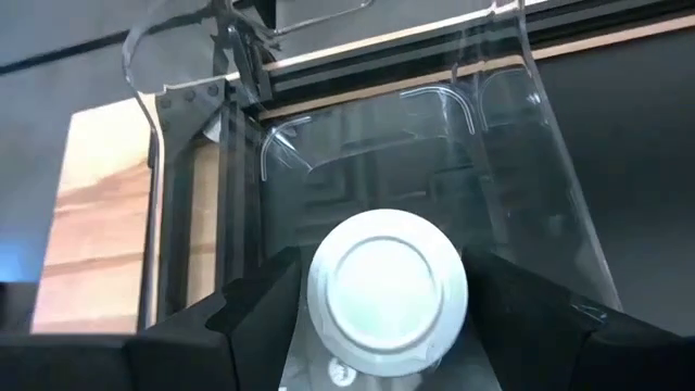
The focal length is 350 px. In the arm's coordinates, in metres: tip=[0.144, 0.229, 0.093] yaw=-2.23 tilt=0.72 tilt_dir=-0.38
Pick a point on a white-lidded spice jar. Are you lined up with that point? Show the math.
White-lidded spice jar: at (388, 288)
Going straight down, the gripper lands at: (383, 260)
Offset right in the image ~ 0.004 m
Offset up in the image ~ -0.011 m
Image right, in the arm's axes = (cos(yaw), sin(yaw)) = (cos(-2.23), sin(-2.23)) = (-0.612, -0.790)
Image up, in the arm's axes = (-sin(yaw), cos(yaw)) = (0.790, -0.612)
Move = offset right * image right + offset up * image up = 0.004 * (-0.612, -0.790) + (-0.011) * (0.790, -0.612) = (-0.011, 0.004) m
Goal = tip + move = (0.144, 0.229) + (-0.011, 0.004) = (0.133, 0.233) m
Distance to move = sqrt((-0.011)**2 + 0.004**2) = 0.012 m
Lined up (within 0.02 m)? 0.012 < 0.02, so yes
